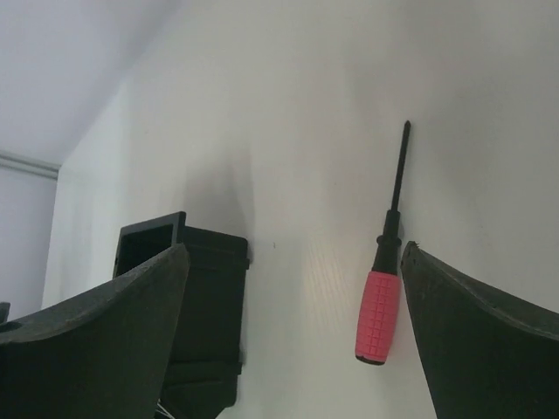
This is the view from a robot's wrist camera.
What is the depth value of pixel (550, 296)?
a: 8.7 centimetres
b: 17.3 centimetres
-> b
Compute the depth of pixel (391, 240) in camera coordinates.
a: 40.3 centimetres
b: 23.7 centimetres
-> b
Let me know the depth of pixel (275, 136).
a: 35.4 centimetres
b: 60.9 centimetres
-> a
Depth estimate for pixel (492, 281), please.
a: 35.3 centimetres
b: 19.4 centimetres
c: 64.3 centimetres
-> b
